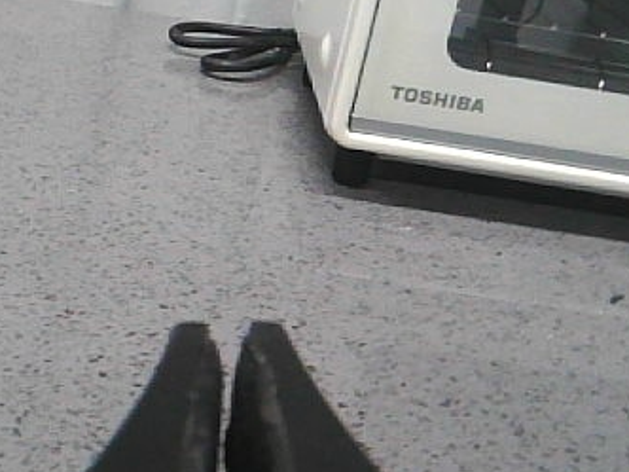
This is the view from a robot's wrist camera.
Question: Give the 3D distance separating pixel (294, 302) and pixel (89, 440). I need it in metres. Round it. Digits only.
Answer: 0.10

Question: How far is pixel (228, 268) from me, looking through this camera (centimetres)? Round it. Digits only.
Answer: 35

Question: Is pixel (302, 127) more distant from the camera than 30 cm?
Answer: Yes.

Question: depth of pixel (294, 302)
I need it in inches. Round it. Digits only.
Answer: 13

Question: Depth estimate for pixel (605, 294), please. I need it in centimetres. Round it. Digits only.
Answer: 39

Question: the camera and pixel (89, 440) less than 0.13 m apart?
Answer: No.

